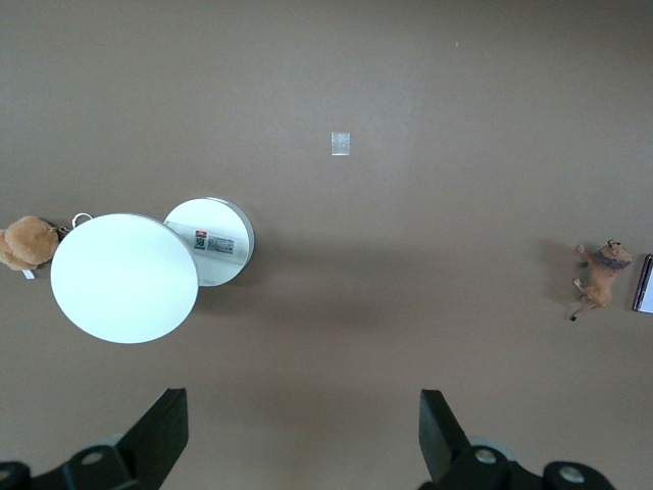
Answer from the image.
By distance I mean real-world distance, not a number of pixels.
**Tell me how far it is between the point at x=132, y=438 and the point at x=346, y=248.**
About 45.1 cm, straight-line.

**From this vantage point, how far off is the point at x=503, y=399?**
I'd estimate 59.9 cm.

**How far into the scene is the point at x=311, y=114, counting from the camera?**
Roughly 52.0 cm from the viewpoint.

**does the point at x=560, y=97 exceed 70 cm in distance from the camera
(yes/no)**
No.

